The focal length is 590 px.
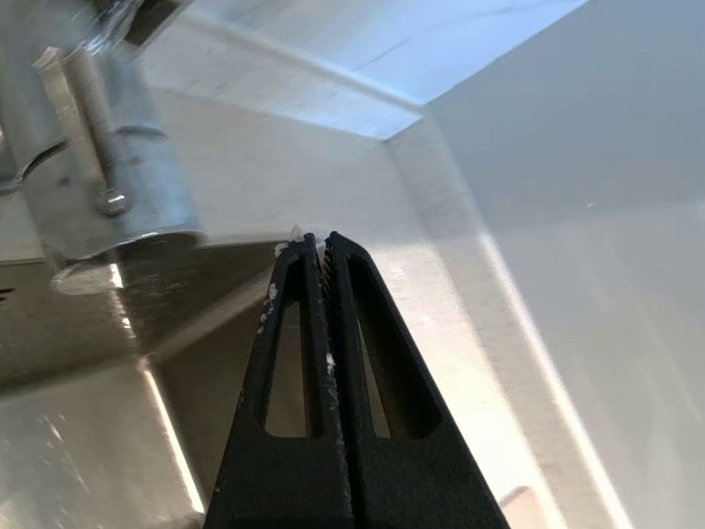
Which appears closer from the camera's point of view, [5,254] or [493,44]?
[5,254]

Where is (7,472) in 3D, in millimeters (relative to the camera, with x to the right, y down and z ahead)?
(-234, 141, 363)

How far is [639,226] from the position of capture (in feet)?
1.659

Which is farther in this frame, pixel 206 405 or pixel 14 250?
pixel 206 405

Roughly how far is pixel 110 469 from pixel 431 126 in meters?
0.404

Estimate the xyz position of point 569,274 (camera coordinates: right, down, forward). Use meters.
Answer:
(0.179, 0.010, 0.527)

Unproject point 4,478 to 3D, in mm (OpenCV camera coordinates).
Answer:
(-234, 145, 360)

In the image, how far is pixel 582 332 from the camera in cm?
52.7

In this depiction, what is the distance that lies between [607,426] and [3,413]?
0.482 meters

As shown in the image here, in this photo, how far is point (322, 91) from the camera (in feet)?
1.587

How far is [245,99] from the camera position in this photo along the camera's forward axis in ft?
1.412

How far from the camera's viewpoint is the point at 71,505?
38.4 centimetres

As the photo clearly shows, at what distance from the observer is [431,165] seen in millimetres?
562

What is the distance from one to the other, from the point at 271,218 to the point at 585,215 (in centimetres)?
26.7

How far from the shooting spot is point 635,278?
50.9 cm

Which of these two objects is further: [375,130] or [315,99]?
[375,130]

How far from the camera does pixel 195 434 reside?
458 mm

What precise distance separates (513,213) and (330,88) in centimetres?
19.3

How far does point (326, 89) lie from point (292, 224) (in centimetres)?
12.2

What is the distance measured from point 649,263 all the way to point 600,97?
0.138 meters

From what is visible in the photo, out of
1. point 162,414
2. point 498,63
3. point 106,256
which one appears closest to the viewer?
point 106,256

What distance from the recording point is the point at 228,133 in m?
0.414

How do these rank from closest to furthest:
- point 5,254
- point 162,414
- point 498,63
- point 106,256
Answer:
point 106,256 < point 5,254 < point 162,414 < point 498,63
